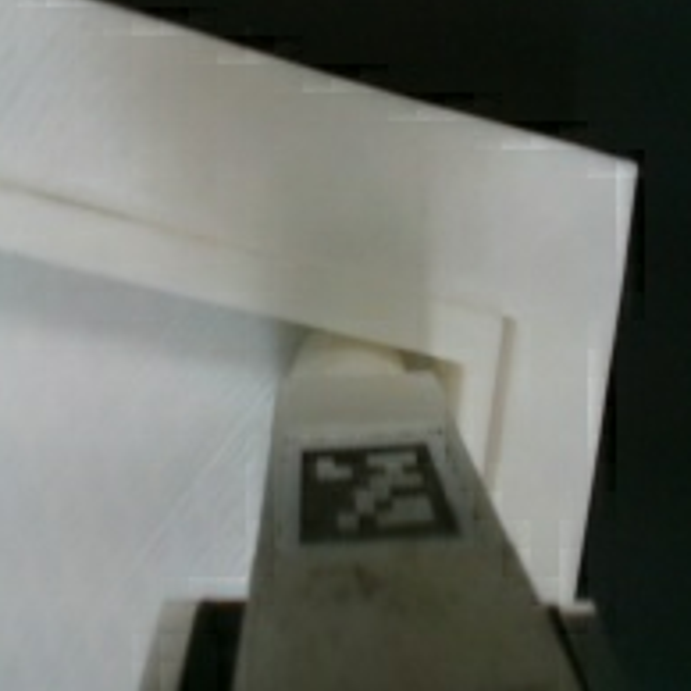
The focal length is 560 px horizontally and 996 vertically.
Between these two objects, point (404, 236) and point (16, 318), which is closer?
point (404, 236)

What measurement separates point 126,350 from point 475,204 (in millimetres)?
83

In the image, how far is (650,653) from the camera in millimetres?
156

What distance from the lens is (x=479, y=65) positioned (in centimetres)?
13.0

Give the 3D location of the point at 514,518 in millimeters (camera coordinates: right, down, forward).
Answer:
(35, 20, 117)

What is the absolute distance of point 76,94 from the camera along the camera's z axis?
10.0 cm

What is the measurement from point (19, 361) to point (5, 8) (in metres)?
0.05

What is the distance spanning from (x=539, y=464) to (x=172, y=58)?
84 mm

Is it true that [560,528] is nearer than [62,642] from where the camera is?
Yes

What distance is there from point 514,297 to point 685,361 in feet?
0.21

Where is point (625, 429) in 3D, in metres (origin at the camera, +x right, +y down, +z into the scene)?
(0.072, 0.012, 0.146)

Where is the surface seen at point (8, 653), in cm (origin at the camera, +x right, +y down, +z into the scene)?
(-8.6, 4.4, 14.3)

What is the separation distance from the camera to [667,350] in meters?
0.14

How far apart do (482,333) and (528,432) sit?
0.62 inches

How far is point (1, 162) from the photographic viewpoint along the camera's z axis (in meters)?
0.10

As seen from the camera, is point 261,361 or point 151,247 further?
point 261,361

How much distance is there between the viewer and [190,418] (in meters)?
0.14

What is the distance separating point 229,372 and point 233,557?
2.8cm

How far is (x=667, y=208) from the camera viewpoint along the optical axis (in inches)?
5.43

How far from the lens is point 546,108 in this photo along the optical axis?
0.13 m

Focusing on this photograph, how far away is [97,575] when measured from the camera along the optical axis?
0.14 metres
